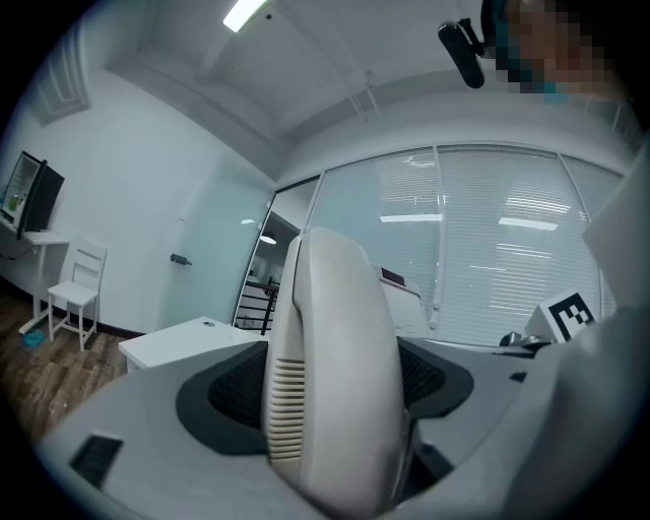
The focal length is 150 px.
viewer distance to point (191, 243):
1.29 m
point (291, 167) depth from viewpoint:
2.01 m
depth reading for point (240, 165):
1.61 m
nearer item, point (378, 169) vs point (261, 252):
point (378, 169)
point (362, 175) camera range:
1.21 m
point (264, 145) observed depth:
1.93 m
